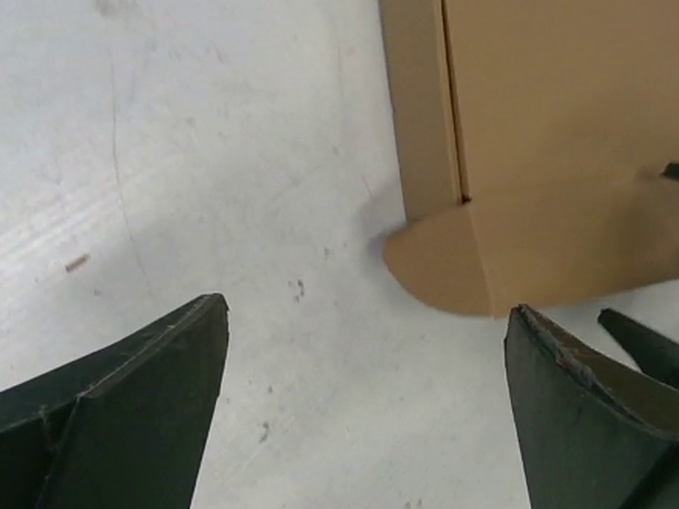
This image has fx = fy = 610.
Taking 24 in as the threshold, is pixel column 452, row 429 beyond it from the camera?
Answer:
No.
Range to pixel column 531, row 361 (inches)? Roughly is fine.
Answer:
Around 5 in.
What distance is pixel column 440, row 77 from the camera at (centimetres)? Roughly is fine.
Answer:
Around 30 cm.
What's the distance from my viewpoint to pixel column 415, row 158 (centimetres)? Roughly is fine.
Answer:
Around 34 cm.
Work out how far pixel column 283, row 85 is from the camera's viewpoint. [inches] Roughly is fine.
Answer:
Around 13 in.
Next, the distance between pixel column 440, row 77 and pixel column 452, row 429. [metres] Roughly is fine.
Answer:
Around 0.21 m.
